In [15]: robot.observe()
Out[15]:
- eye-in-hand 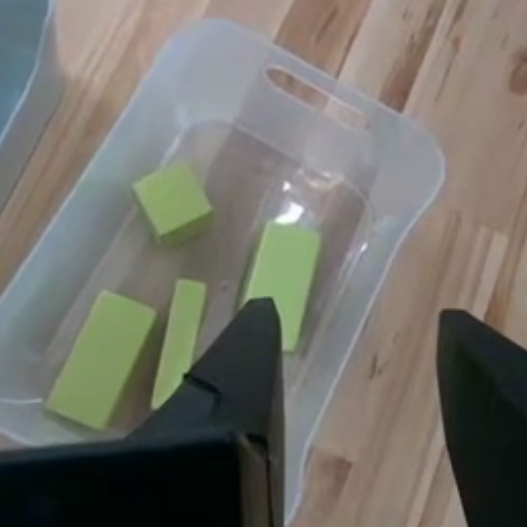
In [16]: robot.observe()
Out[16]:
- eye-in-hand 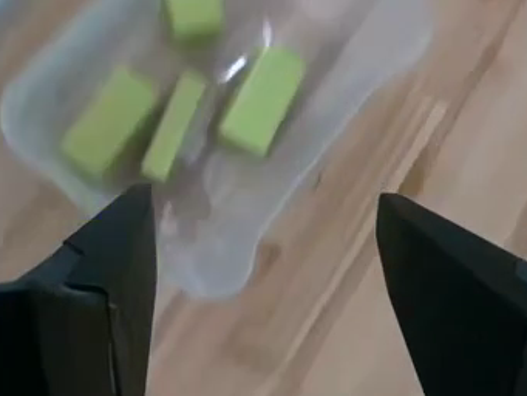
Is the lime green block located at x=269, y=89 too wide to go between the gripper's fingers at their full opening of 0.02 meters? Yes
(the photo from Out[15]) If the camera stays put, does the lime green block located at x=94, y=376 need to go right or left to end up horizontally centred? Right
